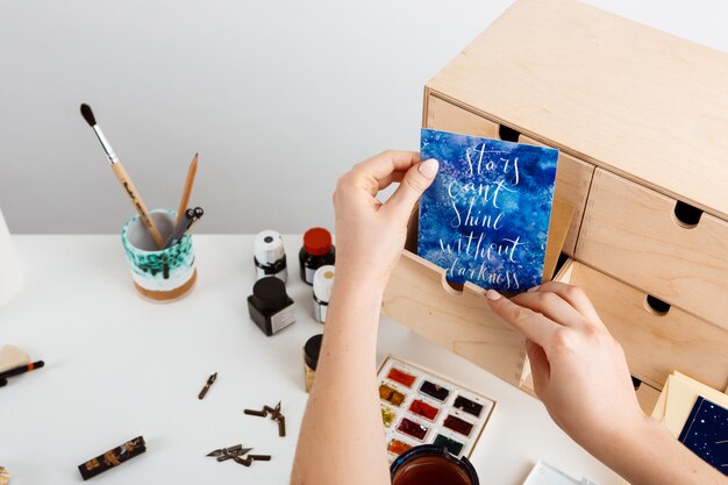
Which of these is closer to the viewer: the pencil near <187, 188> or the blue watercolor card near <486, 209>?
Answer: The blue watercolor card
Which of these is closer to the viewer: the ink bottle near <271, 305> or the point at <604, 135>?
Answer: The point at <604, 135>
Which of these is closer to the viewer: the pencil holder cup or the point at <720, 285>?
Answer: The point at <720, 285>
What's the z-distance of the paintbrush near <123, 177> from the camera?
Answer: About 122.7 cm
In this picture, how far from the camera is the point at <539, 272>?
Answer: About 108.6 cm
